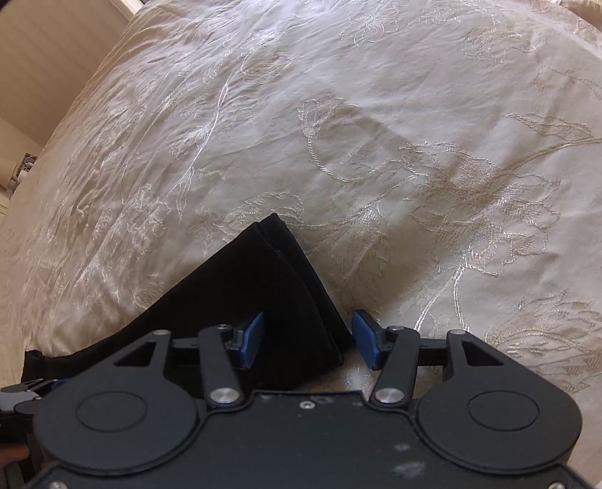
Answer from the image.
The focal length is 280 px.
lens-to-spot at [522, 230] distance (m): 0.104
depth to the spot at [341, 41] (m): 0.220
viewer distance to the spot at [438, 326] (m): 0.109
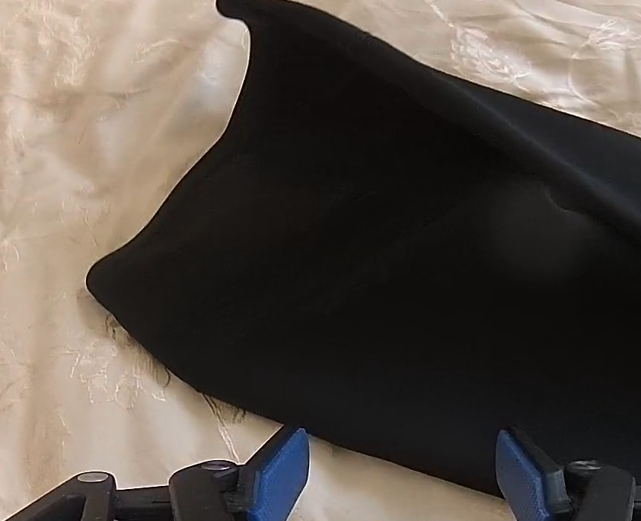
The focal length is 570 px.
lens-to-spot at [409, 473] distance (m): 0.218
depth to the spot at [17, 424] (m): 0.282
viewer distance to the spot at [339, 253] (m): 0.280
